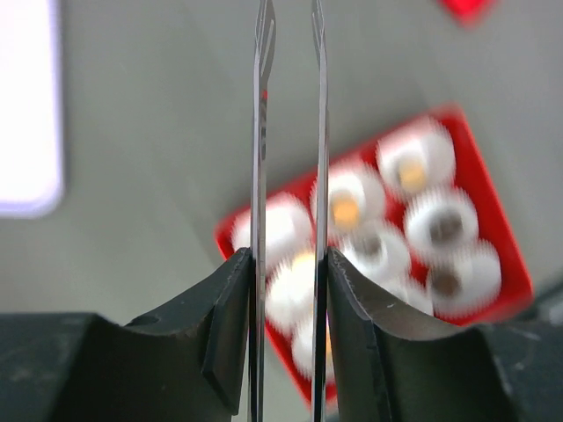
Operator: how far is the hand from the red tray located at x=471, y=175 at the finger tips
Tell me briefly.
Robot: My estimate: 257mm.
